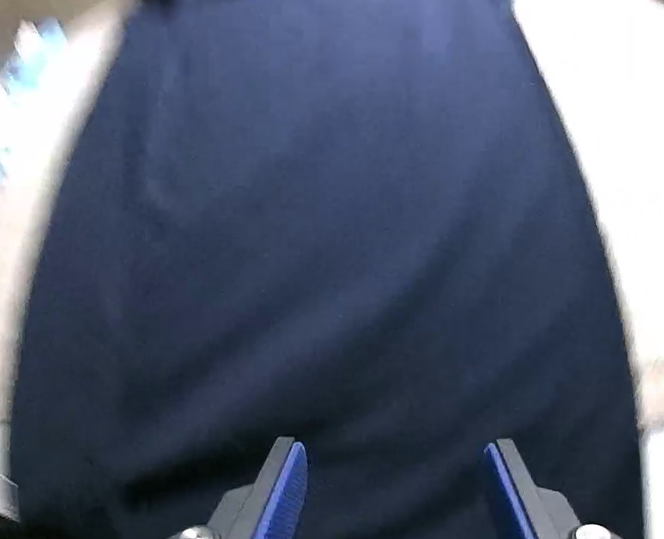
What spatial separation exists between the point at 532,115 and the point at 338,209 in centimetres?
12.1

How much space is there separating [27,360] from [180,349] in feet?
0.479

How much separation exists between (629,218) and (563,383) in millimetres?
94

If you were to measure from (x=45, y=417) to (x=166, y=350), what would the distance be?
10.9cm

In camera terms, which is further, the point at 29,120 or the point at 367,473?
the point at 29,120

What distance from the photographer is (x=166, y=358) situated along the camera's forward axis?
9.37 inches

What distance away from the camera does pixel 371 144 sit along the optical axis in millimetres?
252

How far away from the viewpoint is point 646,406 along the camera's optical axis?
0.155 m

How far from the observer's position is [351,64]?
0.962ft

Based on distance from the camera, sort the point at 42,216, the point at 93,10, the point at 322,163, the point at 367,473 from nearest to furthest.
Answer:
the point at 367,473 → the point at 322,163 → the point at 42,216 → the point at 93,10

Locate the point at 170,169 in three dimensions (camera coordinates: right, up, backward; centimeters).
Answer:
(-10.9, 6.9, -29.9)

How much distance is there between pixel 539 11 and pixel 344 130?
0.185 m

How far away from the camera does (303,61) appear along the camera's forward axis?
1.011ft

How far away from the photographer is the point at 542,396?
171 millimetres

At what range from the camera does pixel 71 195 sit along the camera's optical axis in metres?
0.335

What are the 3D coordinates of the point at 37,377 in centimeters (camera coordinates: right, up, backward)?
(-20.3, -6.5, -26.8)

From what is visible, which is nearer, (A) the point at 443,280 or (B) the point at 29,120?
(A) the point at 443,280

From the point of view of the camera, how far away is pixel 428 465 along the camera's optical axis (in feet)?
0.581

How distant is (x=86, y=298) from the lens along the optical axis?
27.7cm

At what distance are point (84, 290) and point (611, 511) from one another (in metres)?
0.319

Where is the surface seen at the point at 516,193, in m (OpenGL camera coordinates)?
(0.088, 0.039, -0.214)

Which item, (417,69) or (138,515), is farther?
(417,69)

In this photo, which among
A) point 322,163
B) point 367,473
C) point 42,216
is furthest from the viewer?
point 42,216
